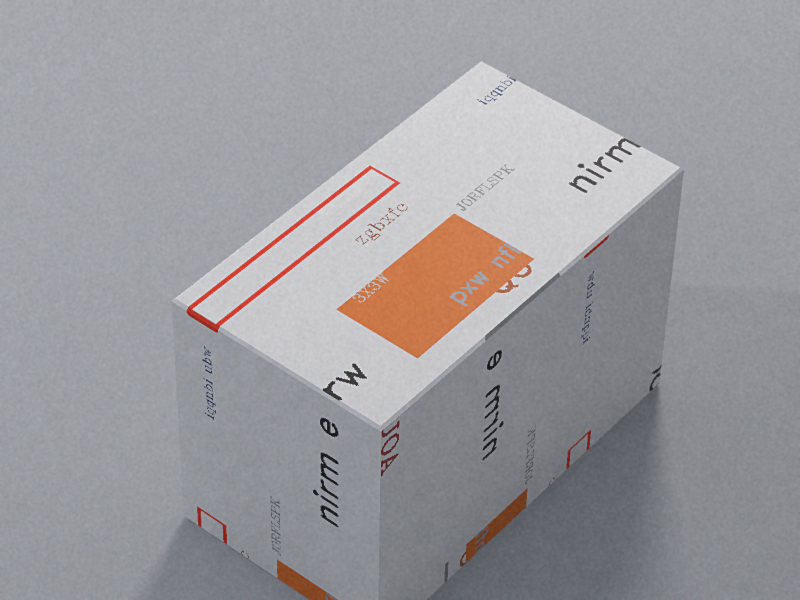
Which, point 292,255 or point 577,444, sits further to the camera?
point 577,444

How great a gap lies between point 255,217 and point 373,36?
93 millimetres

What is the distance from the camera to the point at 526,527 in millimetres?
747

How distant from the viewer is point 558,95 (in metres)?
0.875

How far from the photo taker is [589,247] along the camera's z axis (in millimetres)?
706

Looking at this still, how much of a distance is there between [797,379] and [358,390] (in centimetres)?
17.1

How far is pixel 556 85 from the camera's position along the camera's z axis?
87.8 cm

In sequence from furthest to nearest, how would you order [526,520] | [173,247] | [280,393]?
[173,247]
[526,520]
[280,393]

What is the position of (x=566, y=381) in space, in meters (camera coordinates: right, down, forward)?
(0.044, 0.021, 0.733)

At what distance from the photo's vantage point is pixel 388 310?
2.258 ft

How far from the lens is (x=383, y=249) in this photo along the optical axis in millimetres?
704

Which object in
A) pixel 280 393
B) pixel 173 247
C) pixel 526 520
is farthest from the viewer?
pixel 173 247

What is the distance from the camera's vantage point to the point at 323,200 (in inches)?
28.22

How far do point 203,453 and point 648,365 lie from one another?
0.432 feet

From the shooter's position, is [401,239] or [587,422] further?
[587,422]

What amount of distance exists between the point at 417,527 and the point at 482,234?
7.6 centimetres

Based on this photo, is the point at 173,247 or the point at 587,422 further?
the point at 173,247

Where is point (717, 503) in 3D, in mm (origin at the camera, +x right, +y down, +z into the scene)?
(86, 55, 754)

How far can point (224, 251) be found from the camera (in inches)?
32.35

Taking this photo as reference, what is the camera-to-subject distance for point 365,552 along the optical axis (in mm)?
695

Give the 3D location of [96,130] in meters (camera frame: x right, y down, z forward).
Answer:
(-0.094, -0.052, 0.860)

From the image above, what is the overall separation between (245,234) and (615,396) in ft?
0.429

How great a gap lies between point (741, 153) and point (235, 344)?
0.767 ft
